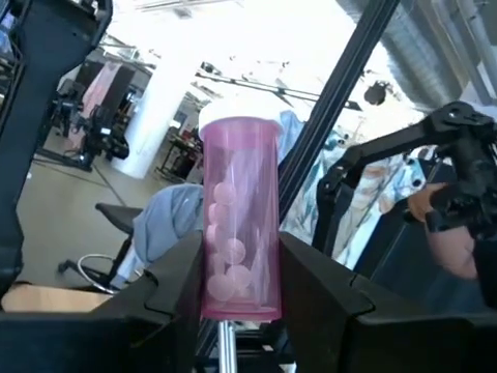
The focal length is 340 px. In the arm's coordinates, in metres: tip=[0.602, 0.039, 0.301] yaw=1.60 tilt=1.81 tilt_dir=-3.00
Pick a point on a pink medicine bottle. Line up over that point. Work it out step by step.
Pink medicine bottle: pixel (240, 217)
Where the gripper would land: (244, 247)
Gap right in the image ≈ -0.007 m
Gap up in the image ≈ -0.013 m (measured parallel to the ground, though from here the point appears above the landing spot)
Image right, in the arm's axes = (cos(yaw), sin(yaw)) = (cos(1.60), sin(1.60)) = (-0.029, 1.000)
Image up, in the arm's axes = (-sin(yaw), cos(yaw)) = (-1.000, -0.029)
Move = gap right * image right + gap up * image up = -0.007 * (-0.029, 1.000) + (-0.013) * (-1.000, -0.029) = (0.013, -0.007) m
Goal = tip + move = (0.602, 0.039) + (0.013, -0.007) = (0.615, 0.032) m
Length of the move = sqrt(0.013^2 + (-0.007)^2) = 0.015 m
Lined up before the move (within 0.02 m)? 0.015 < 0.02, so yes
